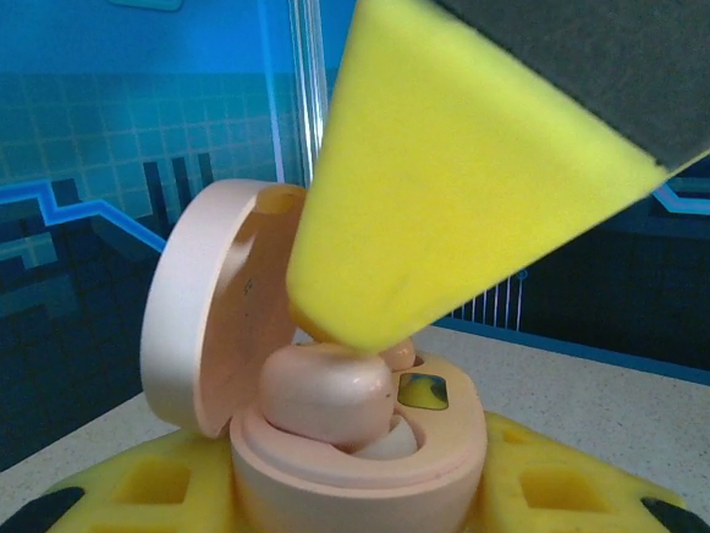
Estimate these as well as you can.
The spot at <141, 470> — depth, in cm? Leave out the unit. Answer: 7.5
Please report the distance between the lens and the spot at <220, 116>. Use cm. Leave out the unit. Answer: 68.8
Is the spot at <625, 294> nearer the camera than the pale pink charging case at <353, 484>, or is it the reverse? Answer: pale pink charging case at <353, 484>
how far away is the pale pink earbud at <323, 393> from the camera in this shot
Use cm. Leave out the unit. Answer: 6.7
